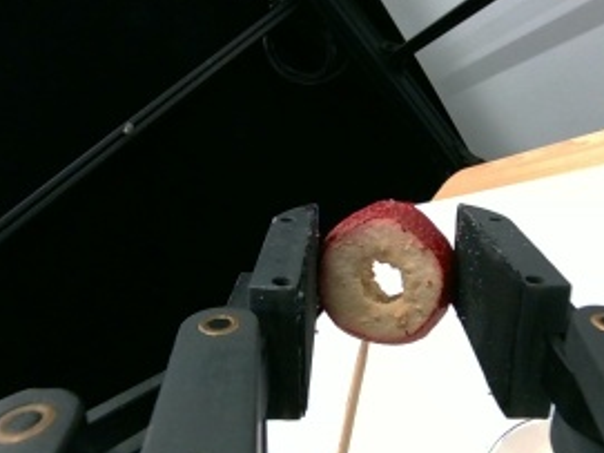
Input: What distance separates the spot at pixel <466, 284> from the camera in centimeters?
Output: 9.1
Input: What distance separates the spot at pixel <382, 170> from the camera in centimeters?
Output: 157.3
Input: What distance separates the spot at pixel <99, 159> from the camera in centimeters?
Output: 119.2
Input: What distance separates the spot at pixel <424, 442> from the camera in centimeters?
Output: 30.4
Input: What distance separates the spot at pixel <52, 266> from the camera in centimeters?
Output: 115.7
Input: What distance separates the spot at pixel <284, 168> from the camera in centimeters?
Output: 142.9
Input: What depth does the camera see the spot at pixel <585, 18> at in centimeters?
Output: 136.0
